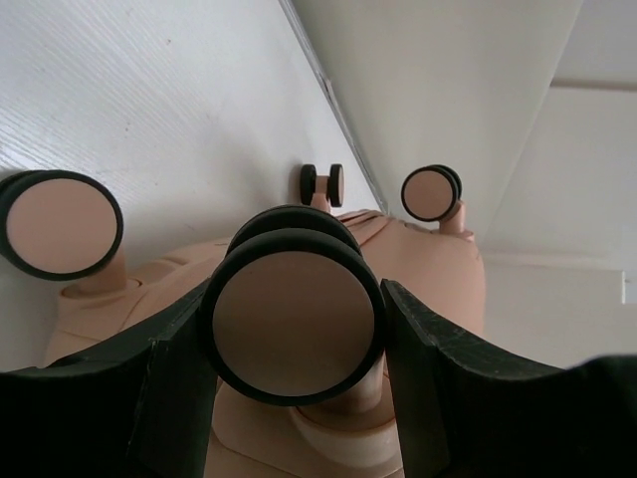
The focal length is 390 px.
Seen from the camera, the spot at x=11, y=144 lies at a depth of 21 centimeters.
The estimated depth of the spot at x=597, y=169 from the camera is 64 centimeters.
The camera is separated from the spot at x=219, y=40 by 35 centimeters.
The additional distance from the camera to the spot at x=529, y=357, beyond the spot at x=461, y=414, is 85 centimeters.
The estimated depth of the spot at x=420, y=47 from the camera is 51 centimeters.
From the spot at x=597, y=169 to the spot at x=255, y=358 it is 73 centimeters.
